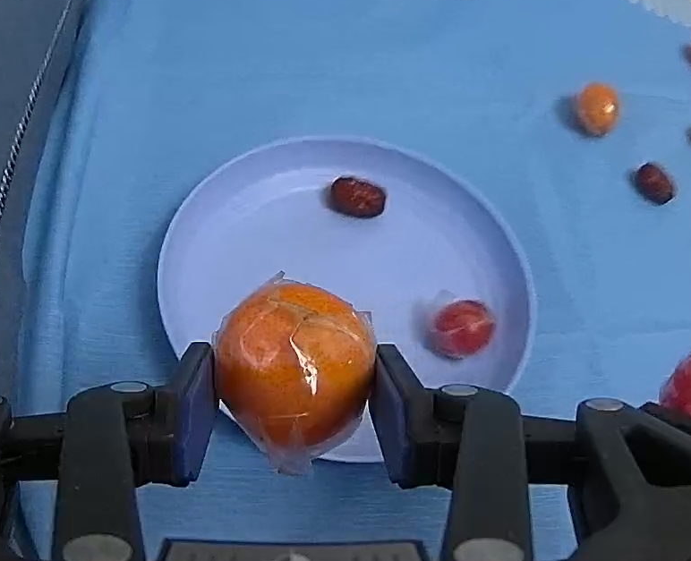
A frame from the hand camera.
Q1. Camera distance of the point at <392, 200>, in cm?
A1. ~40.6 cm

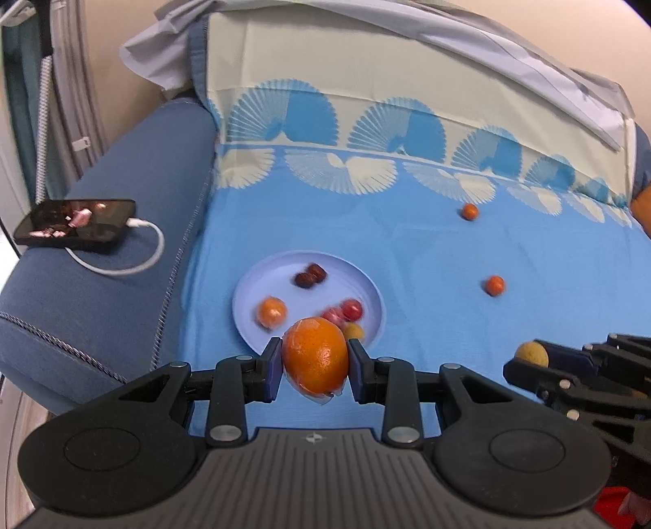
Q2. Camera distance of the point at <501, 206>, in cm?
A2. ~67.3 cm

